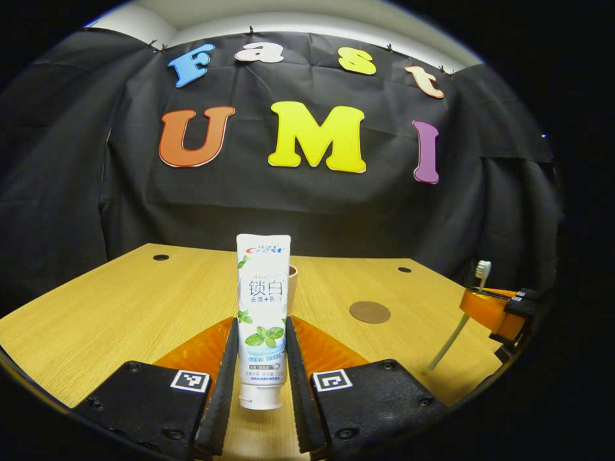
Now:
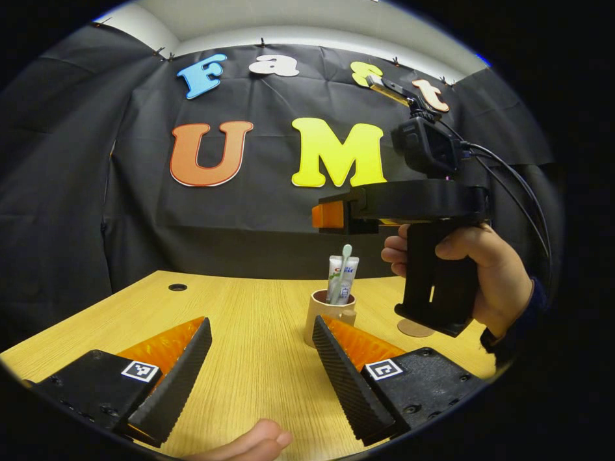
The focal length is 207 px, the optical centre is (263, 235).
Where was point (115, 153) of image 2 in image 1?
[110, 139]
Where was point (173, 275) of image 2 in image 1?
[159, 247]
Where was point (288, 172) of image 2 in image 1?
[266, 153]
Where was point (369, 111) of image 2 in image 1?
[352, 94]
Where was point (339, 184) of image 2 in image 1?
[314, 165]
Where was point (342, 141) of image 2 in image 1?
[320, 123]
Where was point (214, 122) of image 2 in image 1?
[200, 108]
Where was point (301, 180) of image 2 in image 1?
[277, 160]
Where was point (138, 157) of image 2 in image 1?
[131, 143]
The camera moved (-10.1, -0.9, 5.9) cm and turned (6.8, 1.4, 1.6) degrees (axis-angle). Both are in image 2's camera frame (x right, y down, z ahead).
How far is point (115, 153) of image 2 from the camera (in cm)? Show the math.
Same point in image 1: (110, 139)
Lens distortion: too large to triangulate
Depth ~ 55.7 cm
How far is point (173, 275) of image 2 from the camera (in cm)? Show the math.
Same point in image 1: (159, 247)
Lens distortion: too large to triangulate
Depth ~ 63.1 cm
